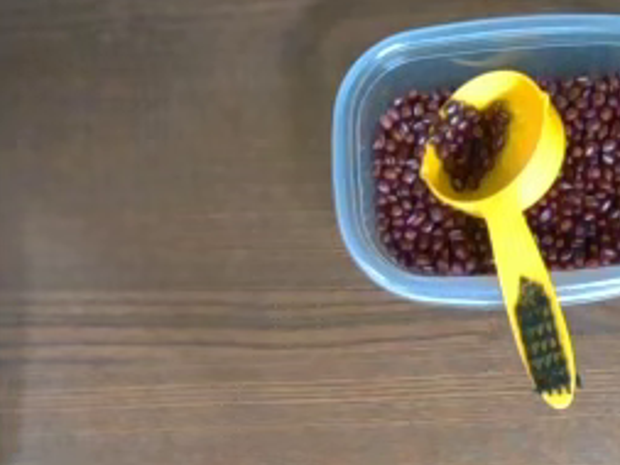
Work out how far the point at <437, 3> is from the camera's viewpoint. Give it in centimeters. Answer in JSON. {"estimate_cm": 41.7}
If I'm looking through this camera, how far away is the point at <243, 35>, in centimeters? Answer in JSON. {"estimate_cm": 43.9}
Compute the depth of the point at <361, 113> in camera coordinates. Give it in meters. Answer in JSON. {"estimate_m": 0.350}
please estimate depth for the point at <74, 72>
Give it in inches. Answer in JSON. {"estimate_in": 18.0}
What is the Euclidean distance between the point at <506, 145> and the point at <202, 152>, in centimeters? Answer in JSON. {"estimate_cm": 16.1}
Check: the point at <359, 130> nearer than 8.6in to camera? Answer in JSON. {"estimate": false}
